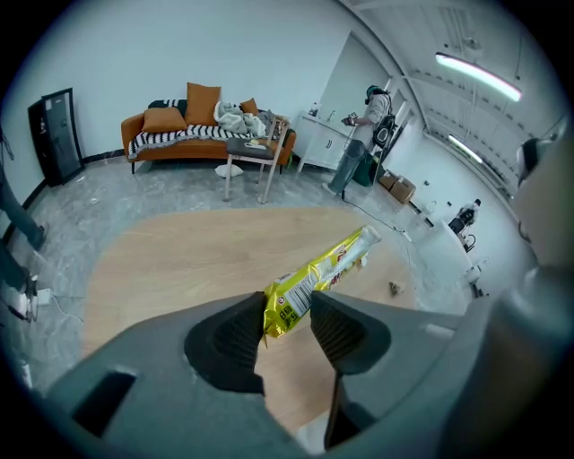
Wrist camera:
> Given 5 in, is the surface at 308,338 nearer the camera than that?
No
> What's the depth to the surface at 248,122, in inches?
About 48.8 in
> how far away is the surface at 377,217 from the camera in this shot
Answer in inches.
About 72.8 in
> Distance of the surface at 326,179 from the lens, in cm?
About 212.3 cm
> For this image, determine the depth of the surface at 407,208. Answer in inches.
About 134.3 in
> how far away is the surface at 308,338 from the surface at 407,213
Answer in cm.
About 421.2 cm
